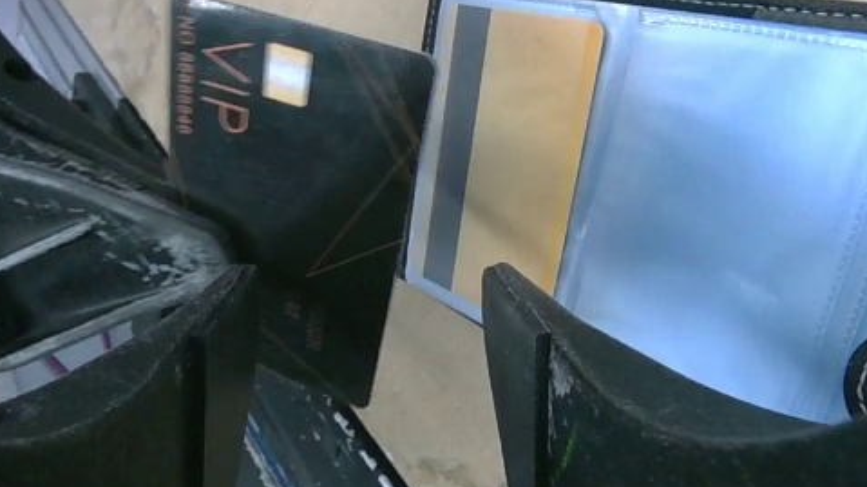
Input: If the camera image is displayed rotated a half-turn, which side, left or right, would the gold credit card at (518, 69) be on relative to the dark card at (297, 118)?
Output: left
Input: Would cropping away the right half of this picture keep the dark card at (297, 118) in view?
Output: yes
